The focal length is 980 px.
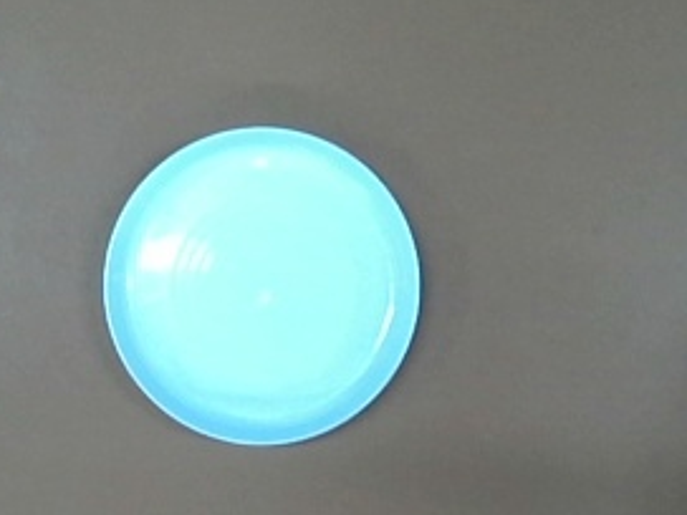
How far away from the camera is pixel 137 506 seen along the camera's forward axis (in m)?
0.581

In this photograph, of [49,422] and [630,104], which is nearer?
[49,422]

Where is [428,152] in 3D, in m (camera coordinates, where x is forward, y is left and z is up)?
(0.609, -0.050, 0.061)

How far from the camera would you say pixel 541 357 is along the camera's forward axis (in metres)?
0.604

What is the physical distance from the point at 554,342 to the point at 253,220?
0.647 ft

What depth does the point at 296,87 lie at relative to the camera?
1.990 ft

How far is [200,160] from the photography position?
587mm

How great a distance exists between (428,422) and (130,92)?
268 mm

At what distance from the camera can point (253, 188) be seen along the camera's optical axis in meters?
0.593

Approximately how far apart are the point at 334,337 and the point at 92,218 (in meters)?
0.162

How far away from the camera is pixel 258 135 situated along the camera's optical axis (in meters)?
0.587

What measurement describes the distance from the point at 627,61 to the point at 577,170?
71mm

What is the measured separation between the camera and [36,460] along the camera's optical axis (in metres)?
0.579

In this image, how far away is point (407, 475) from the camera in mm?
593

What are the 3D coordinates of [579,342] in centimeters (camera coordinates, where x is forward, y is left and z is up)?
(60.7, -14.4, -5.3)

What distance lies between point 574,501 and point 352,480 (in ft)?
0.455

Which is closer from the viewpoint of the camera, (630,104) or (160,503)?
(160,503)

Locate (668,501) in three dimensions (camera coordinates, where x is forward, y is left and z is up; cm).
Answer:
(60.3, -20.2, -15.2)

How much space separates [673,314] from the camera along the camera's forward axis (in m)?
0.612

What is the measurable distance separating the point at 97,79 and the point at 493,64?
23.8cm
